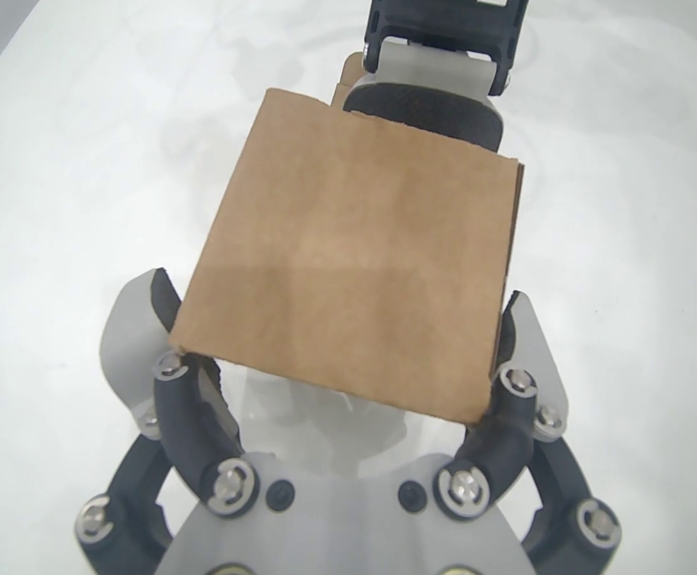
Operator: Say which is nearer to the lens: the surface at x=142, y=226 or the carton at x=368, y=225.
Robot: the carton at x=368, y=225
Operator: Give me the range from the camera to the surface at x=103, y=273.
Robot: 155mm
Operator: whats closer to the camera the surface at x=562, y=188 or the surface at x=291, y=263
Robot: the surface at x=291, y=263
Operator: What is the direct line distance between the carton at x=368, y=225 and the surface at x=291, y=263?
Robot: 23mm
